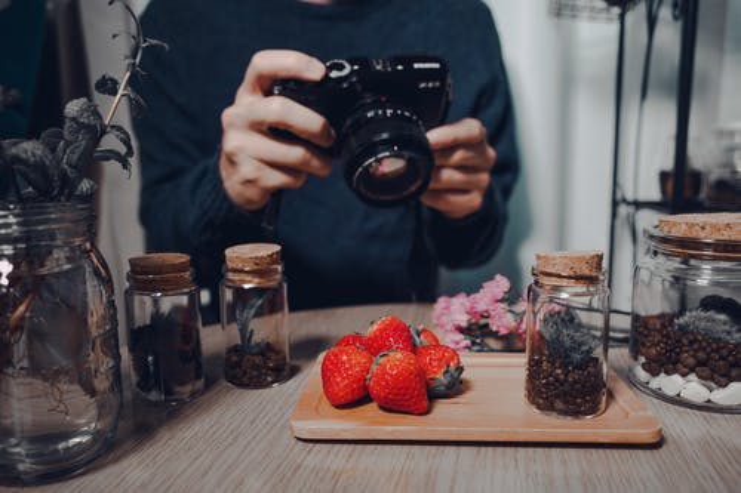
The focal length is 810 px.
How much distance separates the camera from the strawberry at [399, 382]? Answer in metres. It's 0.479 metres away.
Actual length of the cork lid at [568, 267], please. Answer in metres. around 0.040 metres
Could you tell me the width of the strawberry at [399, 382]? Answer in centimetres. Around 3.4 centimetres, I'd say.
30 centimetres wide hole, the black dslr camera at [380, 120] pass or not yes
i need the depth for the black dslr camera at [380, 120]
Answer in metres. The depth is 0.564 metres.
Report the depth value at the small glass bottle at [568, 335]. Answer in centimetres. Close to 49.0 centimetres.
